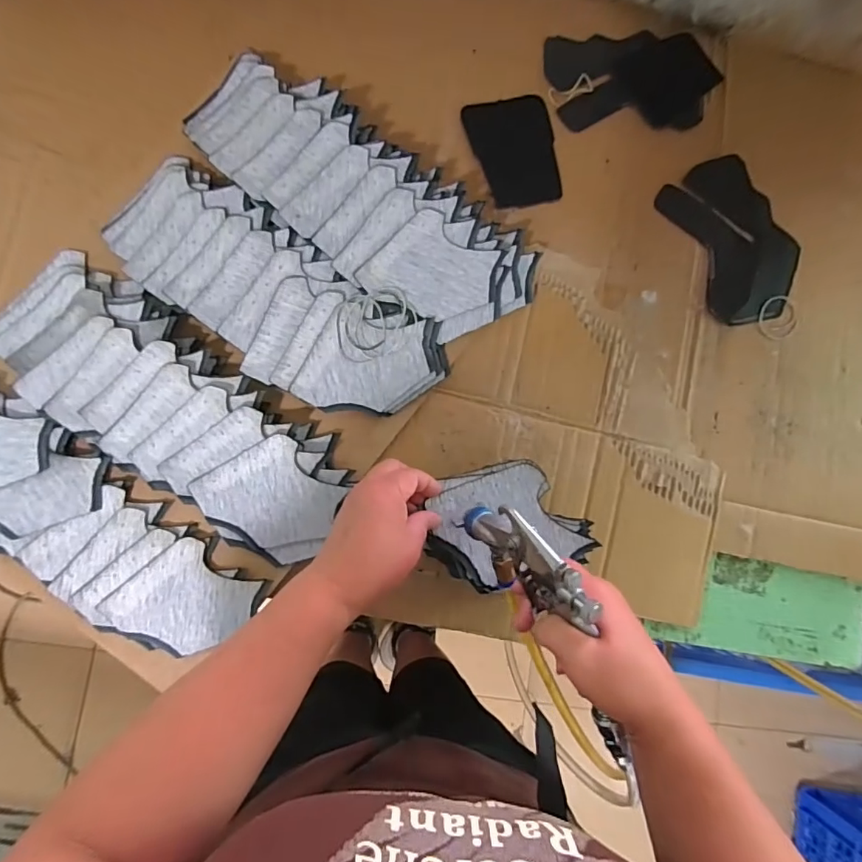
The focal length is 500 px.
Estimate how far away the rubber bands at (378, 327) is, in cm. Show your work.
Endpoints: (337, 321), (419, 321)
Actual span: about 8.1 cm
Apparent span = 419 - 337 = 82 px
Depth = focal length * actual span / apparent span = 500 * 8.1 / 82 = 49.4 cm
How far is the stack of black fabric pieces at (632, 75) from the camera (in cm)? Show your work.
Endpoints: (546, 80), (723, 77)
Actual span: about 20.6 cm
Apparent span = sqrt((723 - 546)^2 + (80 - 77)^2) = 177 px
Depth = focal length * actual span / apparent span = 500 * 20.6 / 177 = 58.2 cm
